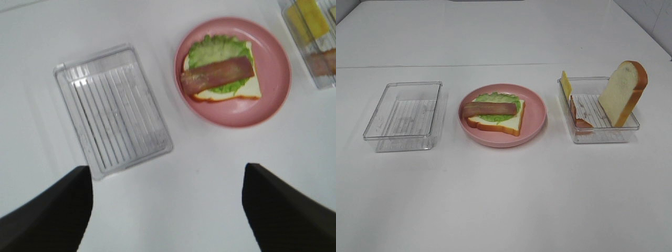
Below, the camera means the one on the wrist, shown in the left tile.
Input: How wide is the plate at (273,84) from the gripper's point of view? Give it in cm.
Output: Looks like 20.3 centimeters.
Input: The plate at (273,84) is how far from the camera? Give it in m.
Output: Close to 0.476 meters.
